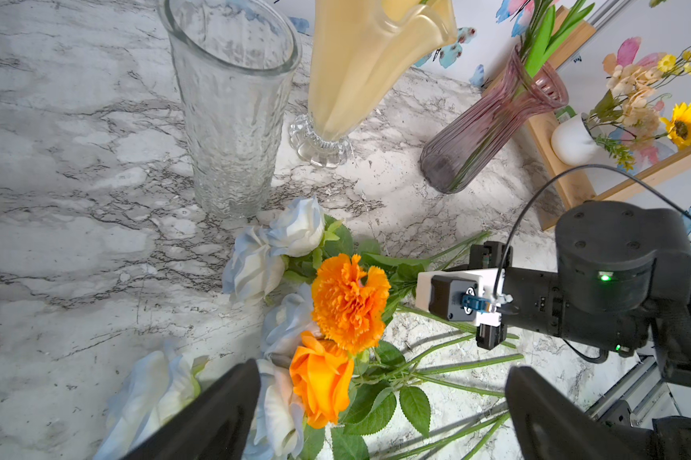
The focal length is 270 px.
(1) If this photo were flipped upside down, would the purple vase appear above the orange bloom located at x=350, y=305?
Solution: no
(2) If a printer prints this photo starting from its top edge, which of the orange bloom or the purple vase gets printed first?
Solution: the purple vase
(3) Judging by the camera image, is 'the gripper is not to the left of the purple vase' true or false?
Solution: false
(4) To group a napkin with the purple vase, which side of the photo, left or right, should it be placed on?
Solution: right
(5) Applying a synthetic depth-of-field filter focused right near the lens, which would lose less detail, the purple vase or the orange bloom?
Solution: the orange bloom
